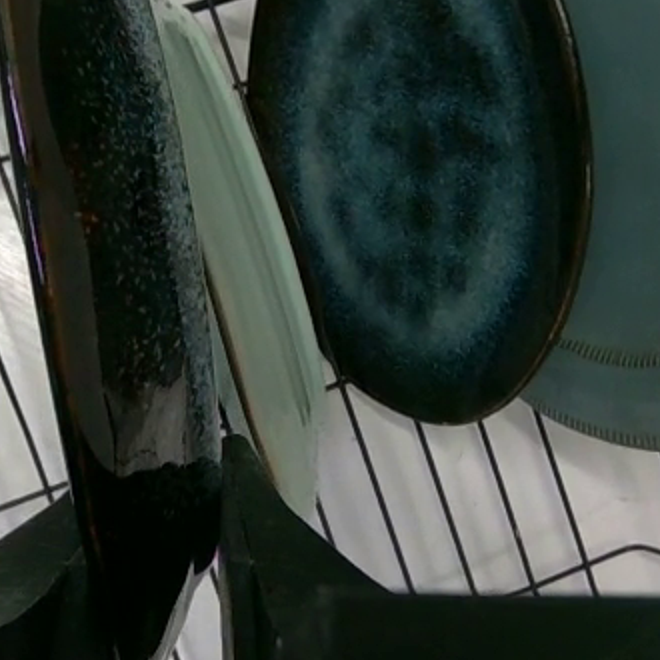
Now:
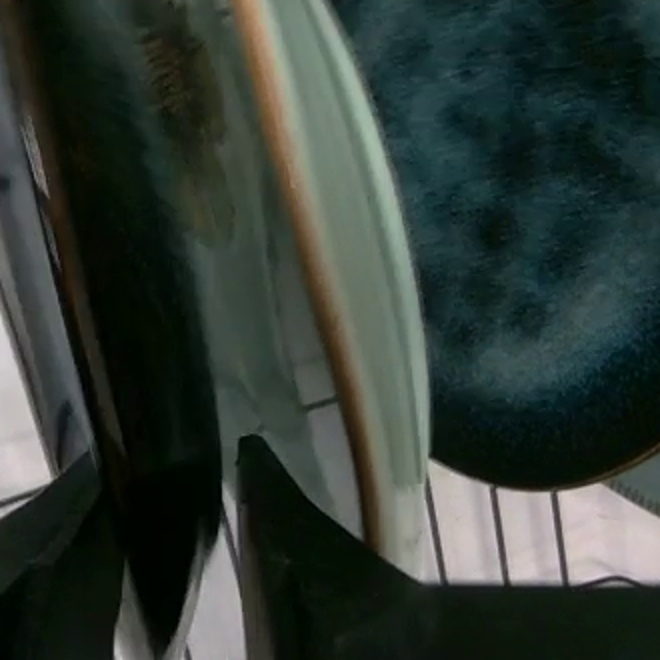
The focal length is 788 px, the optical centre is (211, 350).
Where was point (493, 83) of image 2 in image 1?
[396, 101]
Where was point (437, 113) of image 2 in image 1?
[367, 133]
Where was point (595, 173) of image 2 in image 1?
[471, 148]
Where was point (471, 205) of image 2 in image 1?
[402, 197]
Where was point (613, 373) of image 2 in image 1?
[514, 300]
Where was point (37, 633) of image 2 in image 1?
on the gripper
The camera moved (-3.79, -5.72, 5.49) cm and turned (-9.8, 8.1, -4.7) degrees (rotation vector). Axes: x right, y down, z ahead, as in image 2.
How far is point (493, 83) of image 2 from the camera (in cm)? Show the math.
Same point in image 1: (396, 101)
Lens distortion: small
With the camera's turn undone = (396, 101) rotated by (9.8, -8.1, 4.7) degrees = (316, -36)
Parallax in x = 316 - 493 = -177 px
Pixels from centre = 316 - 211 = 105 px
Depth = (focal length · move right - pixels from centre · move ahead) / parallax = (788 · (-3.79) - 105 · 5.49) / (-177) = (-2986.52 - 576.45) / (-177) = -3562.97 / (-177) = 20.1 cm
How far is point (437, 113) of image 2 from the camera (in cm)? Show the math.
Same point in image 1: (367, 133)
Lens distortion: small
With the camera's turn undone = (367, 133) rotated by (9.8, -8.1, 4.7) degrees = (283, -5)
Parallax in x = 283 - 437 = -154 px
Pixels from centre = 283 - 211 = 72 px
Depth = (focal length · move right - pixels from centre · move ahead) / parallax = (788 · (-3.79) - 72 · 5.49) / (-154) = (-2986.52 - 395.28) / (-154) = -3381.8 / (-154) = 22.0 cm
